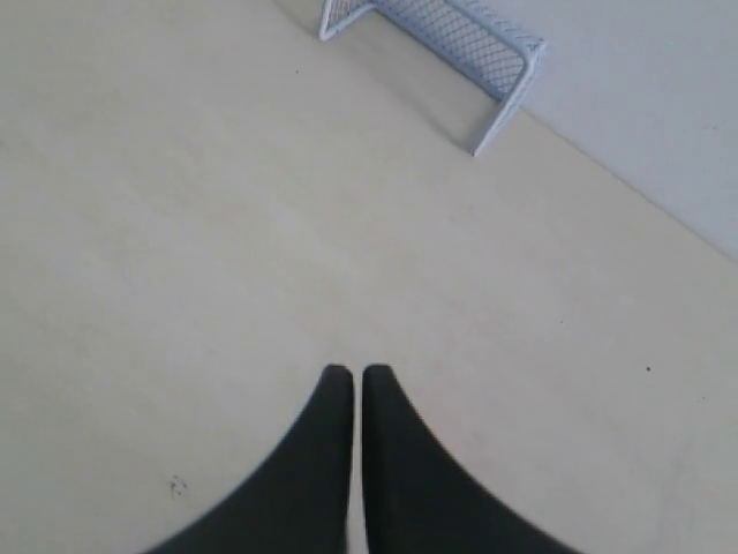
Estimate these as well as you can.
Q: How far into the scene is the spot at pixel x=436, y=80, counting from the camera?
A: 23.2 inches.
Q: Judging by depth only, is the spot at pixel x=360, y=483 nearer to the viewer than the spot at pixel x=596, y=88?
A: Yes.
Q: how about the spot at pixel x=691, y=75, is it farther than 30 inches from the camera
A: No.
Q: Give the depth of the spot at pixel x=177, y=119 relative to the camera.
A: 19.6 inches.
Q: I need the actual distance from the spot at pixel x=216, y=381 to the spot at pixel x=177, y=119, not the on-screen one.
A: 9.2 inches.
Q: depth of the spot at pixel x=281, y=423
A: 15.8 inches.
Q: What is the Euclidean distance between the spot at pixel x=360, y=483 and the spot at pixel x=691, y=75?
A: 19.3 inches.
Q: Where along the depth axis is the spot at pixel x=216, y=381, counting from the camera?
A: 16.0 inches.
